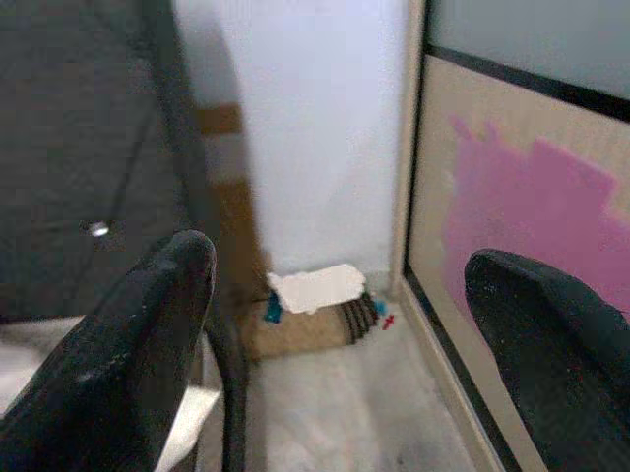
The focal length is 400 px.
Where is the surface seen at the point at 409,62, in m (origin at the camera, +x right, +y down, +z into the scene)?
(0.201, -0.388, 0.883)

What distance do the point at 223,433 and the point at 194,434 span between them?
323 mm

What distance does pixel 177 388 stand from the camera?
0.08 meters

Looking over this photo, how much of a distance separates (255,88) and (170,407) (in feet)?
2.94

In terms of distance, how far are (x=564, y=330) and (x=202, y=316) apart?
0.07 metres

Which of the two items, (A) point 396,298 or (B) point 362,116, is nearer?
(B) point 362,116

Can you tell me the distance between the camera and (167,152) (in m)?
0.55

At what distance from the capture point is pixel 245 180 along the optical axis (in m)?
0.97

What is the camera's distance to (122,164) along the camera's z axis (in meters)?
0.54

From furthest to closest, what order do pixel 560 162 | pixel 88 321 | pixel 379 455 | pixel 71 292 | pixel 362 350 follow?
pixel 362 350, pixel 379 455, pixel 71 292, pixel 560 162, pixel 88 321

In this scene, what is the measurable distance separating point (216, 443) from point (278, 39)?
777 mm

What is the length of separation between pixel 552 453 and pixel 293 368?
1005 millimetres

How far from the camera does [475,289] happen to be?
0.10 m

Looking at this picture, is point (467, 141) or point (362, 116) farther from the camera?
point (362, 116)

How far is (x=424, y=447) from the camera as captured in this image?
846mm

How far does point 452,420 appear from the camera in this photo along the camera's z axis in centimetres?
89.2

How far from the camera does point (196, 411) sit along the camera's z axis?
0.40 metres

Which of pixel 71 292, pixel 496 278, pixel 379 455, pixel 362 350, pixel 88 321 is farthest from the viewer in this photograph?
pixel 362 350

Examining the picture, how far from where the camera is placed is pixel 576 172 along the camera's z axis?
0.47m

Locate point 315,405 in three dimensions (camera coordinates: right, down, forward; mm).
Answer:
(-6, 395, 940)

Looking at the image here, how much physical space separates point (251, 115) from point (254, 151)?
0.09 m

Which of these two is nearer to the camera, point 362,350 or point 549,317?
point 549,317

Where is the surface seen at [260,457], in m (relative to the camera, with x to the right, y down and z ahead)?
(-0.122, 0.468, 0.849)
